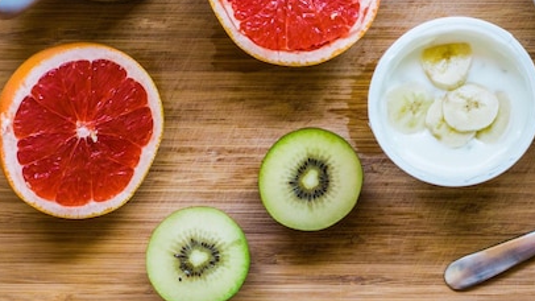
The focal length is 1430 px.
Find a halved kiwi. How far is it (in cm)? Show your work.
Position in the image: (310, 178)
Edge pixels: (266, 209), (353, 149)
Apparent span = √((353 − 266)² + (209 − 149)²) = 106 px
Physical span ≈ 5.4 cm
Distance = focal length × physical span / apparent span = 1430 × 5.4 / 106 = 72.8 cm
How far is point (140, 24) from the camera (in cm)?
75.0
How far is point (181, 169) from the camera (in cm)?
75.3
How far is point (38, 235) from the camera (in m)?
0.754
